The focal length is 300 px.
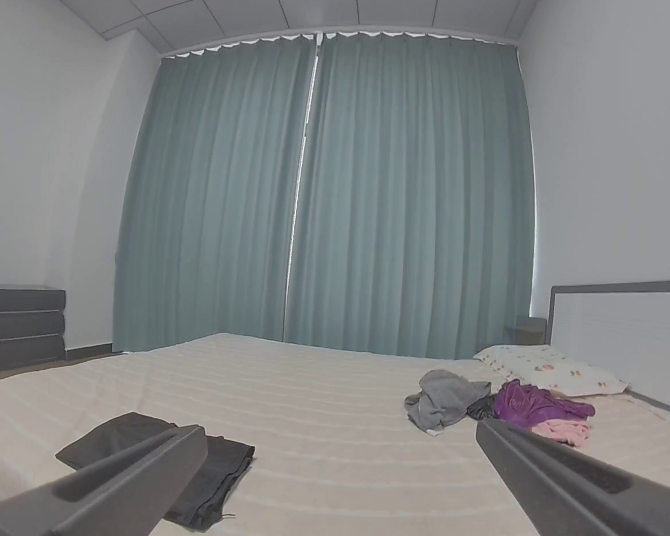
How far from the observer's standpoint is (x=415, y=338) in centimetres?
186.6

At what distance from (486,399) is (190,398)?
840mm

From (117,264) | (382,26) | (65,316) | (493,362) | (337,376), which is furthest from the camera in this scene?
(117,264)

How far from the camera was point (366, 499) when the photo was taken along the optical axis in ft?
1.294

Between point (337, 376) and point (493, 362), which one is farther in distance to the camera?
point (493, 362)

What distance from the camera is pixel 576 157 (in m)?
1.299

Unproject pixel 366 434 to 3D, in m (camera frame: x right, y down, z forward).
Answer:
(0.073, 0.383, 0.628)

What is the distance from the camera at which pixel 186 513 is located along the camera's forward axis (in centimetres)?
30.2

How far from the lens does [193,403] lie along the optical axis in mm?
697

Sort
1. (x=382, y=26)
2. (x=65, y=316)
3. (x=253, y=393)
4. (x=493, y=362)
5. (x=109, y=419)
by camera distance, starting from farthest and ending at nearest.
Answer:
(x=382, y=26), (x=65, y=316), (x=493, y=362), (x=253, y=393), (x=109, y=419)

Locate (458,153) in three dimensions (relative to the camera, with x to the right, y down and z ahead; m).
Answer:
(0.845, -0.792, 1.903)

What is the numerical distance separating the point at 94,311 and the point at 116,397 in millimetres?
2019

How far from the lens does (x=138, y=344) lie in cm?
215.6

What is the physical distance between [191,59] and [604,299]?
11.728 feet

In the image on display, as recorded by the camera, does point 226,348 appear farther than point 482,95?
No

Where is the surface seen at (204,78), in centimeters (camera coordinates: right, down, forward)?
(-116.9, -171.7, 230.4)

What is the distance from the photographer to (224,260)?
2079 millimetres

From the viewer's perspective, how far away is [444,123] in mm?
1933

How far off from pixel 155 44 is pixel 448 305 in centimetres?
347.2

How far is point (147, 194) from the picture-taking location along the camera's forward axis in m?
2.268

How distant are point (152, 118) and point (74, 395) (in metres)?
2.690

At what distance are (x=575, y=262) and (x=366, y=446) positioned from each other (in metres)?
1.461

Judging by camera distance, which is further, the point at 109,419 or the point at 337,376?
the point at 337,376
